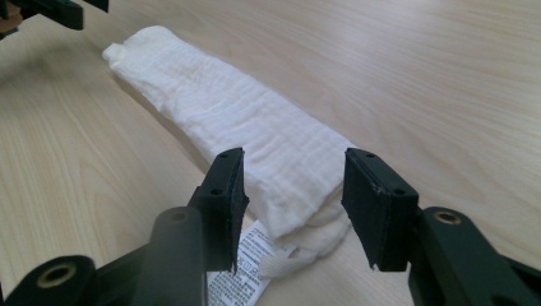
Operator: How far is the label at [246, 268] located from pixel [442, 202]? [centimetres] A rough figure will do.
Robot: 12
Operator: What's the distance from my viewpoint to the label at [246, 268]? [centimetres] A rough figure will do.
Robot: 15
Operator: Compare pixel [410, 50] with pixel [442, 202]: which one is closer to the camera?
Robot: pixel [442, 202]
Operator: Which one is farther, camera-wise: pixel [103, 123] or pixel [223, 291]?
Robot: pixel [103, 123]
Operator: 20 centimetres: is pixel [192, 83] farther than that from the camera? (Y/N)
Robot: Y.
Operator: How far away from the viewer does pixel [209, 112] sit? [centimetres] A rough figure will do.
Robot: 22
Operator: Find the distance between pixel [209, 112] and pixel [223, 291]. [centimetres] A rough figure will do.
Robot: 13
